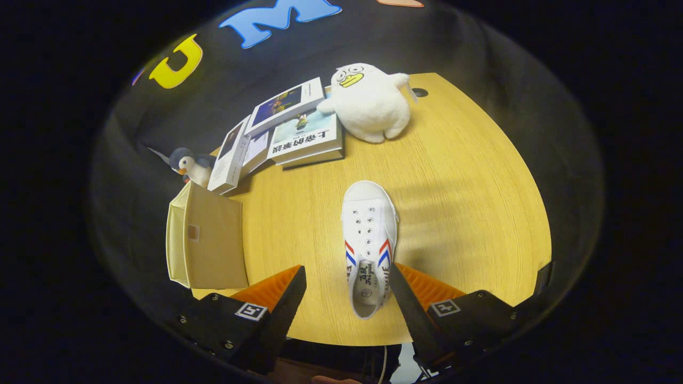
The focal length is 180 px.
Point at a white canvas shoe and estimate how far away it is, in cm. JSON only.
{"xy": [368, 240], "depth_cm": 23.9}
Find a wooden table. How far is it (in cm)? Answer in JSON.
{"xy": [470, 213], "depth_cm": 25.1}
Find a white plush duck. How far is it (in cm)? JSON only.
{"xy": [368, 102], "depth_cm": 26.1}
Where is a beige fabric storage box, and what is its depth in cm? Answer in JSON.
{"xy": [206, 240], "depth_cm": 27.3}
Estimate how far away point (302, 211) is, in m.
0.355
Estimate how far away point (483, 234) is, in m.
0.231
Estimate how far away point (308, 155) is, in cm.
35.1
